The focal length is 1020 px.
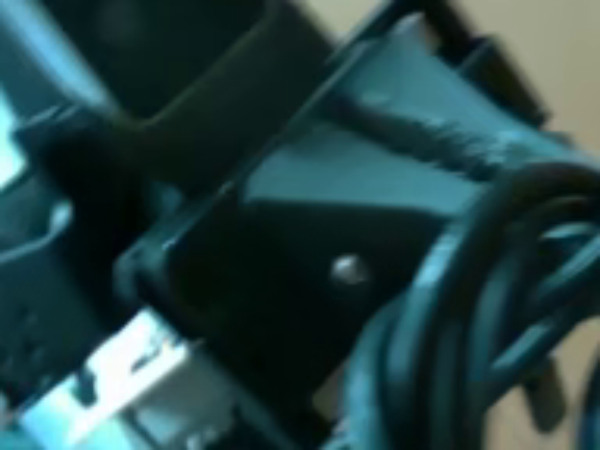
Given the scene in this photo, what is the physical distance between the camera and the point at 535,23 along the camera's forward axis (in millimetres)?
970

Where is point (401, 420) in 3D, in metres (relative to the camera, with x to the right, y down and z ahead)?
(0.013, 0.025, 0.131)

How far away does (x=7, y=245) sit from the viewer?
1.039 feet

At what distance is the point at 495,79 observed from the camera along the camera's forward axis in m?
0.21

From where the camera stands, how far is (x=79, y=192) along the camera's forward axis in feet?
1.01

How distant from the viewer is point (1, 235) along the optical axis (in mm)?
317

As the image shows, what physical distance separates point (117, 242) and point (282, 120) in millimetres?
107

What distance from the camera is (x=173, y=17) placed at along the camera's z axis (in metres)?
0.20

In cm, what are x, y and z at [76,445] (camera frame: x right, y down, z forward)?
(-72.4, 74.6, 358.3)

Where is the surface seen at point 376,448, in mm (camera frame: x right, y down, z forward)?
(10, 29, 130)

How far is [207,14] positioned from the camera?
204mm

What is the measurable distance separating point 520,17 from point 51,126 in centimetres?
74.7

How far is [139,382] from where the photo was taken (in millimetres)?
3535

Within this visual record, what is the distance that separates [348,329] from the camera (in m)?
0.22
